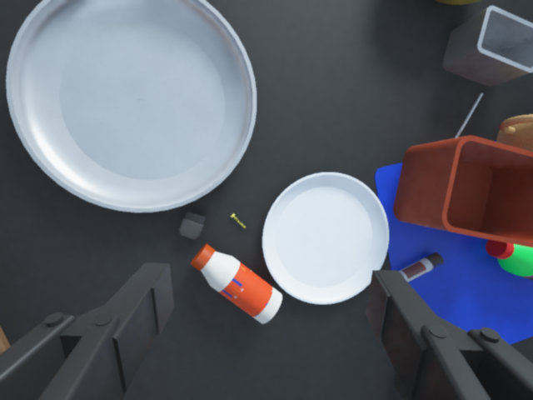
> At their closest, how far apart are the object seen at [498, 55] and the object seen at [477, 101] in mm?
14 mm.
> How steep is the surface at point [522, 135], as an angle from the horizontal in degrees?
87 degrees.
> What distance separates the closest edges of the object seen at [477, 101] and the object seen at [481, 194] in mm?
20 mm.
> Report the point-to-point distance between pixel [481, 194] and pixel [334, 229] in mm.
234 mm.
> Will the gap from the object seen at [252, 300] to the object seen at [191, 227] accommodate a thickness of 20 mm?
No.
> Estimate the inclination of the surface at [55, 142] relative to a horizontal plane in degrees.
23 degrees.
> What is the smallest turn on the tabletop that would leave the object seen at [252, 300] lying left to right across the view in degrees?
40 degrees.
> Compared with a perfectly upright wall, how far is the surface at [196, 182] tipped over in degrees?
64 degrees.
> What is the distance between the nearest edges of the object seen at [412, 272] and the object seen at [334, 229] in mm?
31 mm.
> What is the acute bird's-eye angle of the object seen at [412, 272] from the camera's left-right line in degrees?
23 degrees.
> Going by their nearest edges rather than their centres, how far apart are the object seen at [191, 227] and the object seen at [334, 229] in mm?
74 mm.
